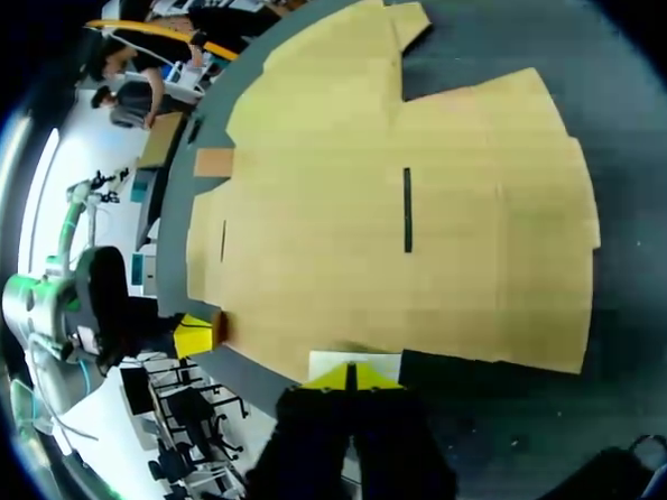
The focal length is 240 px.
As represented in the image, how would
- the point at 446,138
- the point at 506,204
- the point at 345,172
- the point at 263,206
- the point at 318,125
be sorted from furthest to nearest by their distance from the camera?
the point at 263,206 > the point at 318,125 > the point at 345,172 > the point at 446,138 > the point at 506,204

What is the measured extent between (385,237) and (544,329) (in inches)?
3.46

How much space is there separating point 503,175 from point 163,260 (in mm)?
614

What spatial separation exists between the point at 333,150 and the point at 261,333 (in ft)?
0.470

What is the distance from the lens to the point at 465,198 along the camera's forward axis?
0.300ft

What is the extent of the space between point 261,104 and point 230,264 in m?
0.184

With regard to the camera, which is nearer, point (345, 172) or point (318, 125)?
point (345, 172)

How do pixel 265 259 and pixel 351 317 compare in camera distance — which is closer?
pixel 351 317

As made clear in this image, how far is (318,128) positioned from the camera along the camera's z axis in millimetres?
159

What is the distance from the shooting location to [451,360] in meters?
0.086

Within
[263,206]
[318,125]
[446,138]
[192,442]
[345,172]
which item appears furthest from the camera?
[192,442]

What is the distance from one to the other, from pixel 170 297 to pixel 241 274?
1.023 ft

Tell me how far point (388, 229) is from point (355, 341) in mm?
61

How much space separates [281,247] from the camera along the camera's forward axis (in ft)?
0.538

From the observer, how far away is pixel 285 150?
0.591ft

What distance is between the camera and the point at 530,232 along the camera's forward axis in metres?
0.071

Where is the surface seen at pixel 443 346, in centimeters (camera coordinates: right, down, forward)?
(4.8, 4.2, 8.9)

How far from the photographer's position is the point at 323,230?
0.465 feet

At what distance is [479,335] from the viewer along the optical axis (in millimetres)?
80

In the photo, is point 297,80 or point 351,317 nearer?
point 351,317

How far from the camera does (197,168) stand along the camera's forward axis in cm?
21.5

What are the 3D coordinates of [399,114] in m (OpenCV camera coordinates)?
(0.037, -0.081, 0.119)

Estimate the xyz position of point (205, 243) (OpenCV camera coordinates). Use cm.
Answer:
(-15.4, -1.1, 25.4)
